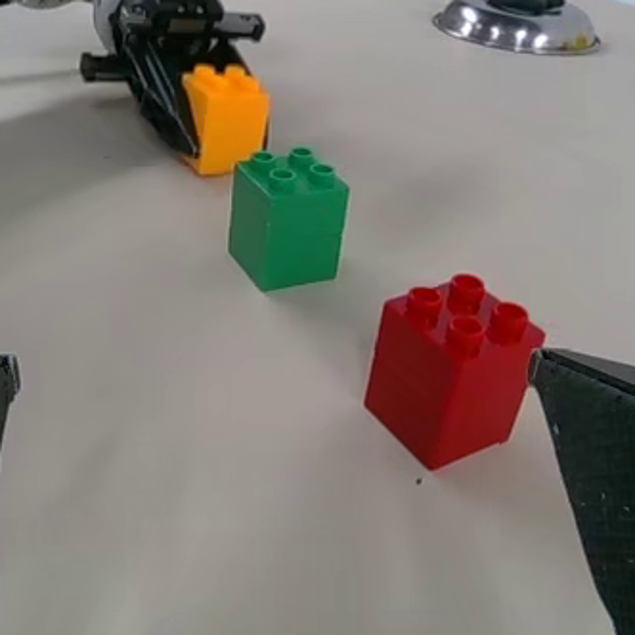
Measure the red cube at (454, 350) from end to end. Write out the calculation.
Real size ~ 5.2 cm
Endpoints: (415, 458), (480, 280)
Apparent size = sqrt((480 - 415)**2 + (458 - 280)**2) = 189 px
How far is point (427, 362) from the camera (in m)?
0.197
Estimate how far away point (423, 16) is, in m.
0.684
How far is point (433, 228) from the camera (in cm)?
32.8
